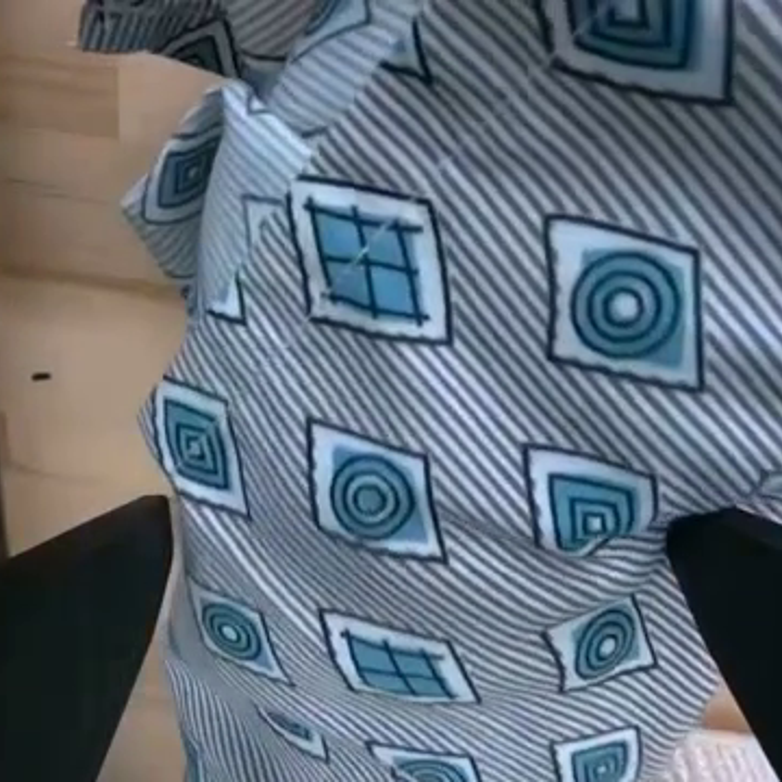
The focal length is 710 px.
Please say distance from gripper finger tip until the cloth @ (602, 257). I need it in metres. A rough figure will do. 0.05
